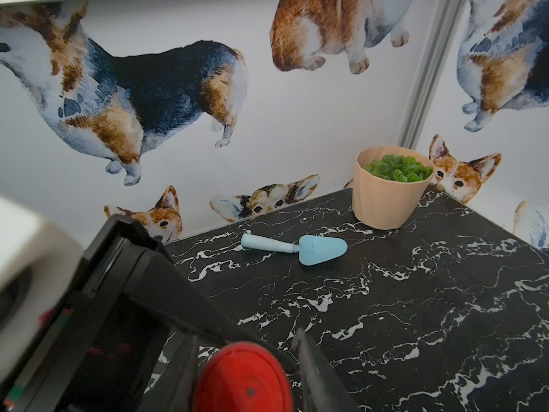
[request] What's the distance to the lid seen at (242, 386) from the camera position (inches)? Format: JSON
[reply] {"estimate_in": 3.1}
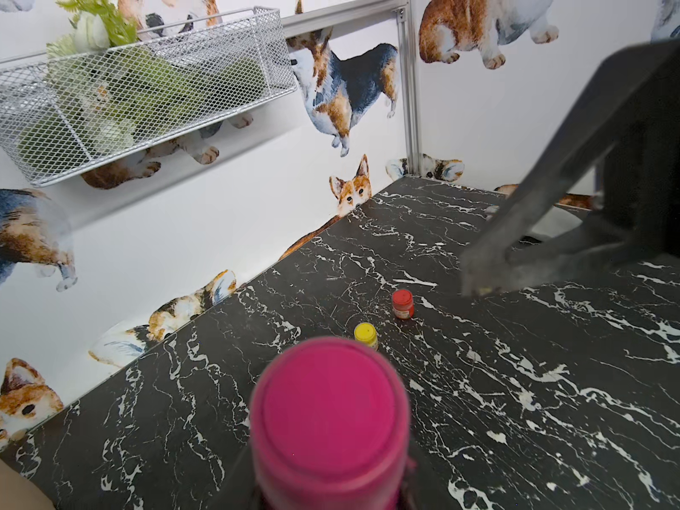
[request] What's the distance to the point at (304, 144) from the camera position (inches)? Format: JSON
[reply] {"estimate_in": 26.9}
